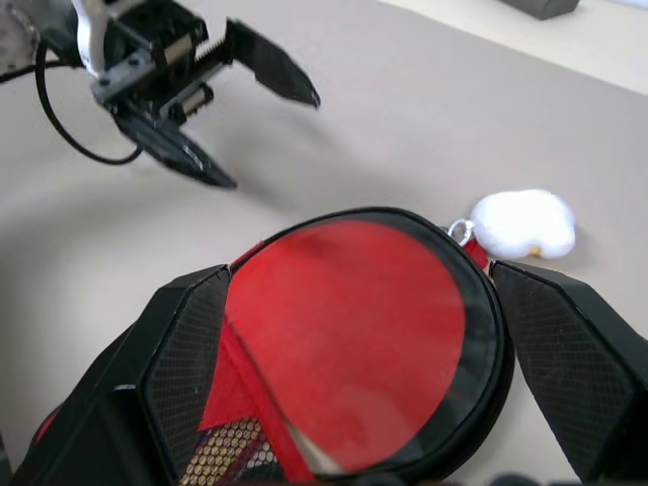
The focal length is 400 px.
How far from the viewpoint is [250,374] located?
22.6cm

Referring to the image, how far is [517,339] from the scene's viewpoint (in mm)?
92

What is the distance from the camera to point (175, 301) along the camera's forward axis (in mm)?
74

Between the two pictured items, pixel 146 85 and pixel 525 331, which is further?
pixel 146 85

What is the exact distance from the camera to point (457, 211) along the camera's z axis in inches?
12.67

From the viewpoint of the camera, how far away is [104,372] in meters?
0.06

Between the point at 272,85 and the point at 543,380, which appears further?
the point at 272,85

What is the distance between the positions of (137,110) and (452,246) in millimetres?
203

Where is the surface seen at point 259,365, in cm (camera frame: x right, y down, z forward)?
(-3.4, 7.1, 23.1)

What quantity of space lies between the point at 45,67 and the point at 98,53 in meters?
0.08

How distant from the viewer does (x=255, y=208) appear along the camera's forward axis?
0.33m

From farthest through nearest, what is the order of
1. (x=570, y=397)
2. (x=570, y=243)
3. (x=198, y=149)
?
(x=570, y=243) > (x=198, y=149) > (x=570, y=397)

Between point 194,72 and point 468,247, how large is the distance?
8.57 inches

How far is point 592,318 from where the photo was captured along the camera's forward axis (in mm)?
68

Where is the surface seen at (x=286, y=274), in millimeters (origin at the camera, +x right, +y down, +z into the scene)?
(-22, 21, 261)

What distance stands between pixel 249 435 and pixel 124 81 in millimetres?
194

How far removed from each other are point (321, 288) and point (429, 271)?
71 mm

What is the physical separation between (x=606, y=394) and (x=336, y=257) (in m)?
0.21

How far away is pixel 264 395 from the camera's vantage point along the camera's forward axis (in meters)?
0.22

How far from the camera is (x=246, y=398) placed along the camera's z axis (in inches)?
8.58

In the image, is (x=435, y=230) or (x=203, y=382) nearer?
(x=203, y=382)

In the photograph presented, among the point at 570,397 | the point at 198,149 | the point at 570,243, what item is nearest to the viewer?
the point at 570,397

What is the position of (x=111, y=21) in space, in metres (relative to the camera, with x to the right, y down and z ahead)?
(-0.108, -0.115, 0.204)
